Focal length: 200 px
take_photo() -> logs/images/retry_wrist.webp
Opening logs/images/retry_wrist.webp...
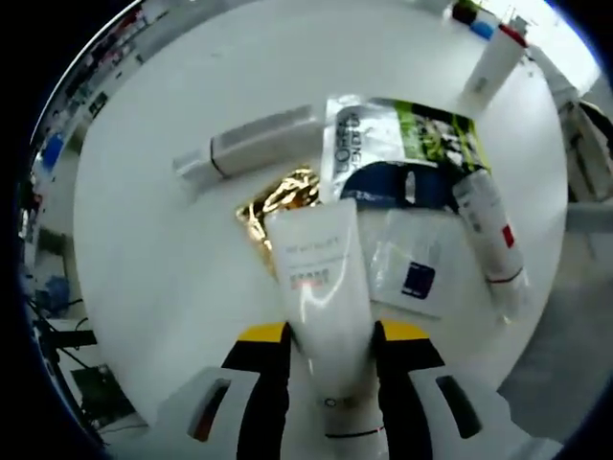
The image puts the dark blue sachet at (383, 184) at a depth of 13.8 cm.
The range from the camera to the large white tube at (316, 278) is 11.3 cm.
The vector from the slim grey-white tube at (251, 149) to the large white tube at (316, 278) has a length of 10.0 cm.
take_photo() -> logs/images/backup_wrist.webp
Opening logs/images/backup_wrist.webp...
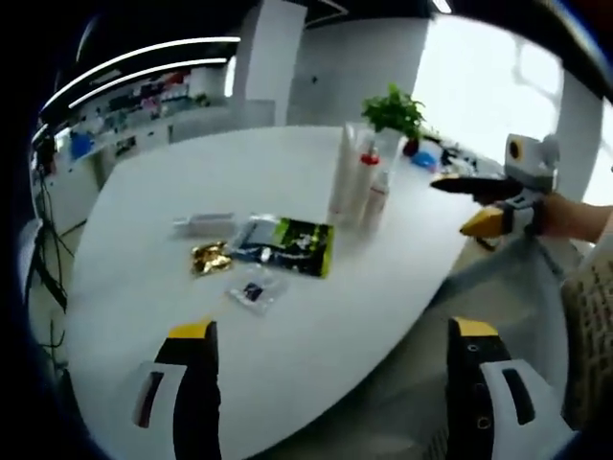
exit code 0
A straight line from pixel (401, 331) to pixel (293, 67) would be 314.6 cm long.
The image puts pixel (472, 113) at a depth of 146.6 cm.
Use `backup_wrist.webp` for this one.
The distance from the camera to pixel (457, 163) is 93.3 cm.
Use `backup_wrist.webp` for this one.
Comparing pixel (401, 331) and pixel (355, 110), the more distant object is pixel (355, 110).
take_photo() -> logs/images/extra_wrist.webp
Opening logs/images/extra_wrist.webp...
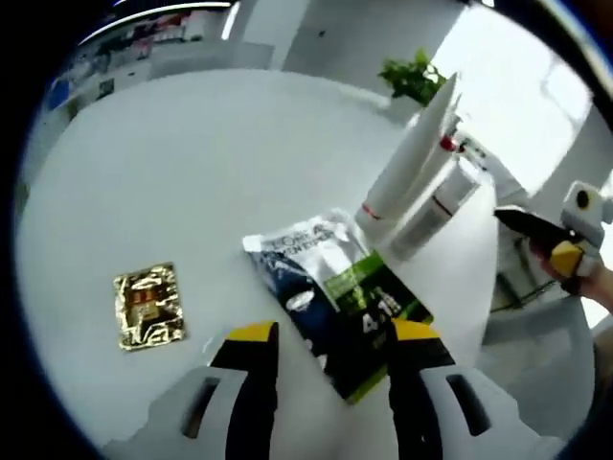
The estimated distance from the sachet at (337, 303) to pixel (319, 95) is 68.3 cm.
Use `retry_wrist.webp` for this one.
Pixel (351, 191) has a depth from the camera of 13.8 cm.
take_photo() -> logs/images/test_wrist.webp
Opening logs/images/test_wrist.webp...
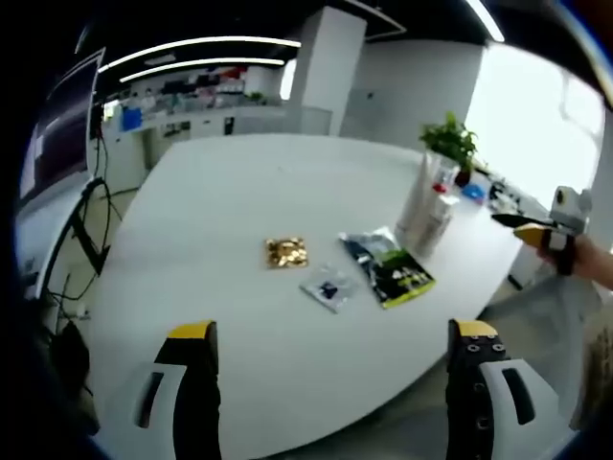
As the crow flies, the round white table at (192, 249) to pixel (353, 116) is 354.9 cm.
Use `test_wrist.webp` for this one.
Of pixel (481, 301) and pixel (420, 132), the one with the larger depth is pixel (420, 132).
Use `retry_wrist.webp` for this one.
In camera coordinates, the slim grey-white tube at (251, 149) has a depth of 12.9 cm.
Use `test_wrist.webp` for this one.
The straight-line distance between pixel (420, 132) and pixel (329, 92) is 134.8 cm.
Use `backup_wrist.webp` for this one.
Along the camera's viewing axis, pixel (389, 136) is 93.0 cm out.
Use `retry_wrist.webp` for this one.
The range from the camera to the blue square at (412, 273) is 12.7 cm.
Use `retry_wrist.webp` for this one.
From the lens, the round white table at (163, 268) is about 13.2 cm away.
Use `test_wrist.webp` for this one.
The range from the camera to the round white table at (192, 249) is 27.4 cm.
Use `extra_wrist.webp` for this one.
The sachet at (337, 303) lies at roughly 15.8 cm from the camera.
